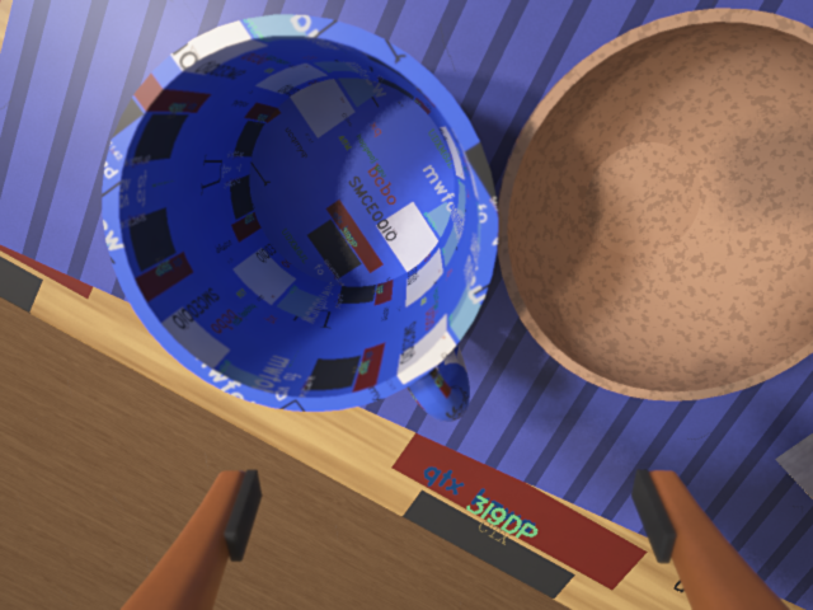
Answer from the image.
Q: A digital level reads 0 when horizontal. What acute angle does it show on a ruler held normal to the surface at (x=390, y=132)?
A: 90 deg
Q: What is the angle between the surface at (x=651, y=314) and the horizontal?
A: 45 deg
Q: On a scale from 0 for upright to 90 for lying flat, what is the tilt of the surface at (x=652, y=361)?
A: 22 deg
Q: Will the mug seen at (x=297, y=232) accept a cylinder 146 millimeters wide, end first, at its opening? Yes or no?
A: no
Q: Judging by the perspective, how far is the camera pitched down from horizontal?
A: 72 deg
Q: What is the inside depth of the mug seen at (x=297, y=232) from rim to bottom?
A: 89 millimeters
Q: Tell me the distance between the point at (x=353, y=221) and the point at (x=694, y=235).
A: 129 millimeters
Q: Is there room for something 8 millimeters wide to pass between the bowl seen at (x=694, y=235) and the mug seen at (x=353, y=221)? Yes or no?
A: no
